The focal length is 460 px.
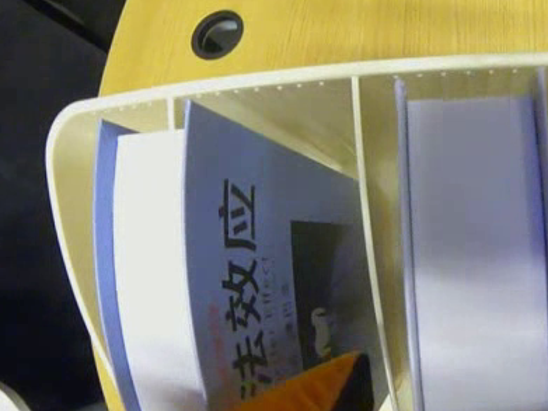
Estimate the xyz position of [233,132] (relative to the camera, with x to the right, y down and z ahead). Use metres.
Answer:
(-0.012, -0.023, 0.127)

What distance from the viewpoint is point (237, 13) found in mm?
393

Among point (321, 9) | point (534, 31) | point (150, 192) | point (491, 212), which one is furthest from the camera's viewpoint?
point (321, 9)

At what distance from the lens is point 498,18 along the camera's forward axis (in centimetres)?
29.8

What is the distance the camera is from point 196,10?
16.22 inches

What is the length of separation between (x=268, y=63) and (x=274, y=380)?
0.312m

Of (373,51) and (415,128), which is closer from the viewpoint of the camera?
(415,128)

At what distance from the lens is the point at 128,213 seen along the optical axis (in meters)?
0.118

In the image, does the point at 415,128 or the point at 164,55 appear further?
the point at 164,55

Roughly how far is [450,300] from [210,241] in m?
0.063

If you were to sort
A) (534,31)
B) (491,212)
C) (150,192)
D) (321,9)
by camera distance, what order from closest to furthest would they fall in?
(491,212)
(150,192)
(534,31)
(321,9)

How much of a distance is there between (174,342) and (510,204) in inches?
3.69

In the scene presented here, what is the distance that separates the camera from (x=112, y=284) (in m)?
0.118

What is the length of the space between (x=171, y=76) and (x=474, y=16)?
286mm

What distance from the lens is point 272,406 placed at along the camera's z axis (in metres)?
0.112

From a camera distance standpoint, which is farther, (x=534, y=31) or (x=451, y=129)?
(x=534, y=31)

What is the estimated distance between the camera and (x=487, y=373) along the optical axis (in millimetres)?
93

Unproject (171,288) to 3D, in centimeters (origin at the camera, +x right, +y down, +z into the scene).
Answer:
(-2.8, 2.3, 11.0)

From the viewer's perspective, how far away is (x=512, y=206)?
0.301 feet

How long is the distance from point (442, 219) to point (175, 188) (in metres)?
0.066

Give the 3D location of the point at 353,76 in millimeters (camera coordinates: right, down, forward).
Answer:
(26, -51, 146)

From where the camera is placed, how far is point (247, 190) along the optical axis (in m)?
0.134

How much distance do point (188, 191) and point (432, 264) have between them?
2.44 inches
